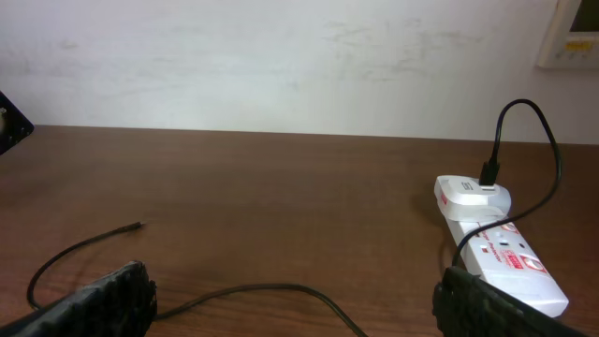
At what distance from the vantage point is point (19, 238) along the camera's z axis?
0.364 metres

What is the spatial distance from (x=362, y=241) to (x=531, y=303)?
0.159m

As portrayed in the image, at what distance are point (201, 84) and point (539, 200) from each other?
23.69 inches

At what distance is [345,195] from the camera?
436 mm

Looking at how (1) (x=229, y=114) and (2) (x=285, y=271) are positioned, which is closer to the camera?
(2) (x=285, y=271)

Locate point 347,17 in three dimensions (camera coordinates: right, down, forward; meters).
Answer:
(0.088, -0.260, 0.523)

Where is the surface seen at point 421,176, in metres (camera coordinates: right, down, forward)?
(0.197, 0.014, 0.479)

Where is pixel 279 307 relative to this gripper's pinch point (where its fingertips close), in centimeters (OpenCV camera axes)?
(-1.6, 9.4, 18.3)

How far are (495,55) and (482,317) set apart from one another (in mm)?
588

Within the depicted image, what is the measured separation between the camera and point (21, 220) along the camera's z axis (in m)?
0.393

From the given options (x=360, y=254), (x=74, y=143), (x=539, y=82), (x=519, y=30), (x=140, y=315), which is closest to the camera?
(x=140, y=315)

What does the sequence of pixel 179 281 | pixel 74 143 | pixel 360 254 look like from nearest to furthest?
pixel 179 281, pixel 360 254, pixel 74 143

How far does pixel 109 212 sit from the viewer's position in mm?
407

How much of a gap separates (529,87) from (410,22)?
0.248m

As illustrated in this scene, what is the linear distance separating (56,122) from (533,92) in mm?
994

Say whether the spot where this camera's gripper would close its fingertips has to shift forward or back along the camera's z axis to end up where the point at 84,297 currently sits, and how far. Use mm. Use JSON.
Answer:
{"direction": "back", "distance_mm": 26}

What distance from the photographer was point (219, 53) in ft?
1.898

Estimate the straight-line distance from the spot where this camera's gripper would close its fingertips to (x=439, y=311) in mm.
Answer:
47

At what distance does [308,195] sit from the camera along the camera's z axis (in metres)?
0.438

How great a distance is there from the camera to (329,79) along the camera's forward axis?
0.576 m

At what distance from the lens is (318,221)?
0.386 m

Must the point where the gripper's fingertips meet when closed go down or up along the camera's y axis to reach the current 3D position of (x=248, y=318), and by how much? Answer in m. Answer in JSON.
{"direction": "down", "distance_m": 0.100}

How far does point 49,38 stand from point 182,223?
1.731ft

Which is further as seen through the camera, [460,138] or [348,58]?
[460,138]

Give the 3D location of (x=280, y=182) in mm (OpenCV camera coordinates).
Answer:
(-25, 23, 470)

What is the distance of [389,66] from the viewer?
55.4 centimetres

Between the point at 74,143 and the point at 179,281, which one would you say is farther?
the point at 74,143
